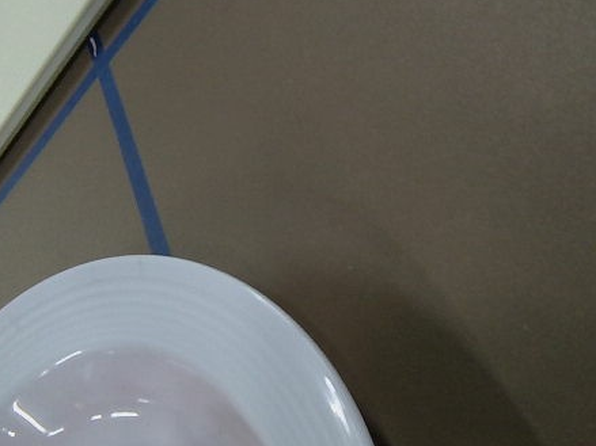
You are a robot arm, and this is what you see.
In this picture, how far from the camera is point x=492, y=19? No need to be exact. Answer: about 0.19 metres
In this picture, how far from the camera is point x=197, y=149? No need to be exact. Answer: about 0.27 metres
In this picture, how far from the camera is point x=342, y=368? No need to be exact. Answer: about 0.20 metres
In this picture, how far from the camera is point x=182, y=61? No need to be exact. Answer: about 0.29 metres
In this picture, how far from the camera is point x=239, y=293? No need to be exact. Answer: about 0.18 metres
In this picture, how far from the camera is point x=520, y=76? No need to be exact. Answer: about 0.18 metres
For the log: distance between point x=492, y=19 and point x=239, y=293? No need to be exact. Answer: about 0.11 metres
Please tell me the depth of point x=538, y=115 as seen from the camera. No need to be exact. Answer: about 0.17 metres
